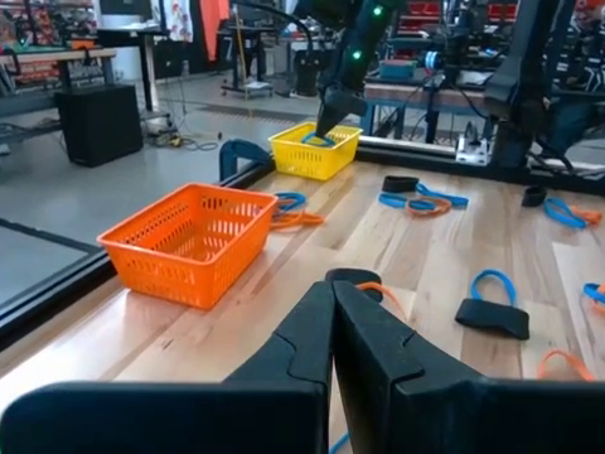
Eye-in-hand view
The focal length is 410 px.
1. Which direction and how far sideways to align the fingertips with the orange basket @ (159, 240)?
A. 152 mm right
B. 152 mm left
B
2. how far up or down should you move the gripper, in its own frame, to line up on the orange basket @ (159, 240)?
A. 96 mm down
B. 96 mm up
A
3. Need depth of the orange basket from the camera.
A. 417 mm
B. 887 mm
A
